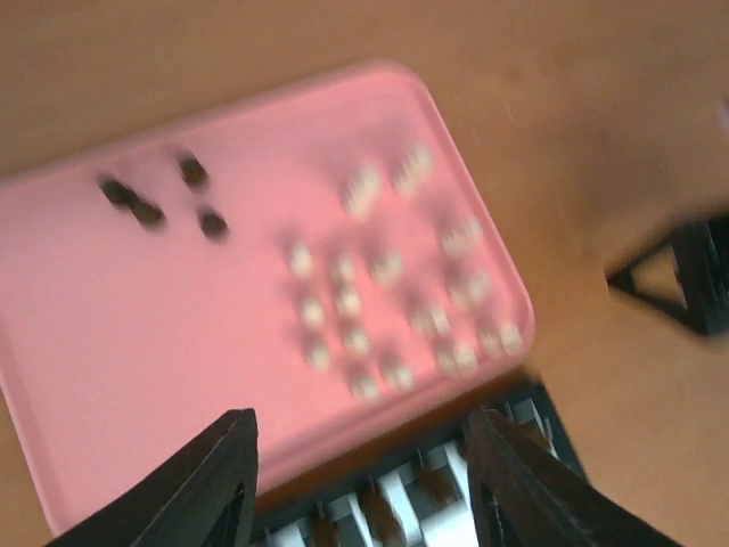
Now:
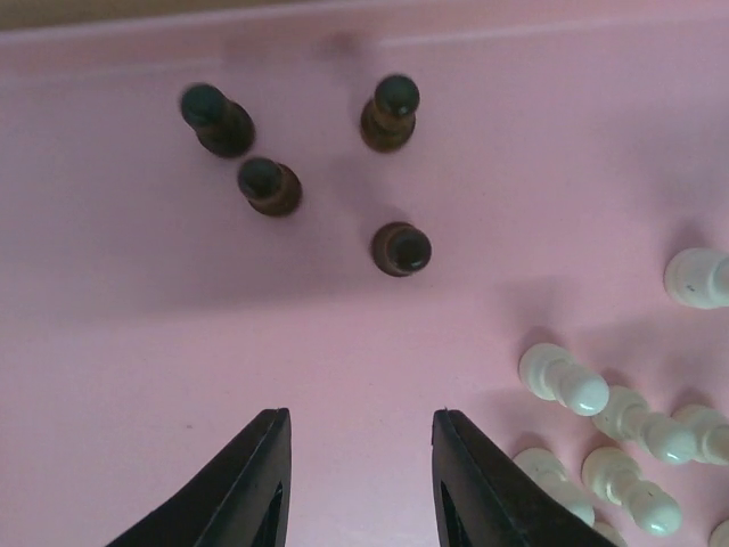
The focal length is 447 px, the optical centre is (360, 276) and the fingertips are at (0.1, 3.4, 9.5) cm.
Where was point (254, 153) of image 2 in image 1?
[138, 204]
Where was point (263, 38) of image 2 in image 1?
[131, 154]
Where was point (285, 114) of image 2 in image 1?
[149, 184]
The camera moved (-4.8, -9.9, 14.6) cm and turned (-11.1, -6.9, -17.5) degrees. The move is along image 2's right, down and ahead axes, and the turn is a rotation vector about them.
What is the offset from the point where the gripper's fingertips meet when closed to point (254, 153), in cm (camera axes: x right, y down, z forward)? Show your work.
Same point in image 1: (138, 204)
Lens distortion: small
Corrected for the turn = (138, 204) rotated by (11.1, 6.9, 17.5) degrees = (234, 60)
Shift in y = 60 - 153 = -93 px
Pixels from centre = 60 - 276 = -216 px
Depth = (focal length * move down - pixels from centre * move ahead) / shift = (447 * (-9.9) - (-216) * 14.6) / (-93) = (-4425.3 - (-3153.6)) / (-93) = -1271.7 / (-93) = 13.7 cm
Right of the camera = (x - centre x) * depth / focal length = (254 - 360) * 13.7 / 447 = -3.2 cm
Down from the camera = (y - centre y) * depth / focal length = (153 - 276) * 13.7 / 447 = -3.8 cm
Offset = (right, down, depth) - fingertips = (-3.2, -3.8, 13.7) - (0.1, 3.4, 9.5) = (-3.3, -7.2, 4.2) cm
Between the fingers? no
